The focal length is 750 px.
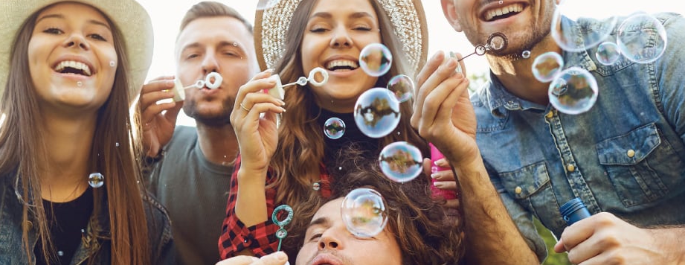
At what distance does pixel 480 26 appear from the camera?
10.3 ft

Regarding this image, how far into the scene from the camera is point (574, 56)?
3232mm

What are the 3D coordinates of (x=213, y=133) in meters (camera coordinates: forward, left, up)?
(3.94, 0.68, -0.01)

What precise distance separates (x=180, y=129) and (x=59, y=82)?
1.45m

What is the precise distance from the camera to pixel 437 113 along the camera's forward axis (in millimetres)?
2698

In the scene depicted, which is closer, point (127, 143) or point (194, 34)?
point (127, 143)

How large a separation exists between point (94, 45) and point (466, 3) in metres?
1.62

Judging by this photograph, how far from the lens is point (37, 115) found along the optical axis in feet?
10.2

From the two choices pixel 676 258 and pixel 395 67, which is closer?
pixel 676 258

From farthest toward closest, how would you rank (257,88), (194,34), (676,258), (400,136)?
(194,34) → (400,136) → (257,88) → (676,258)

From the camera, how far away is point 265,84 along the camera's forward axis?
115 inches

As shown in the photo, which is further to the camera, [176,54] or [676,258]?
[176,54]

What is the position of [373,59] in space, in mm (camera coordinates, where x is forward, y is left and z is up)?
(3164, -132, 311)

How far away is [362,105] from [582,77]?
907 millimetres

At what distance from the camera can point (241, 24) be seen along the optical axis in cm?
433

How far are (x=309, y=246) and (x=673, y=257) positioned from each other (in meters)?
1.21

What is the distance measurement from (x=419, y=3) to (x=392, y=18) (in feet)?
0.69

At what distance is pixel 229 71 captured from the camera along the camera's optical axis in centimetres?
398

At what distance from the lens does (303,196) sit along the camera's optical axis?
314 cm

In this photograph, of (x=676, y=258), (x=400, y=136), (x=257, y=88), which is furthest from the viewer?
(x=400, y=136)

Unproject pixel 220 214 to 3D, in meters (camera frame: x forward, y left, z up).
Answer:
(3.69, 0.60, -0.41)

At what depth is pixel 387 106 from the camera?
3107 millimetres

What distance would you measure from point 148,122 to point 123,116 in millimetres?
392
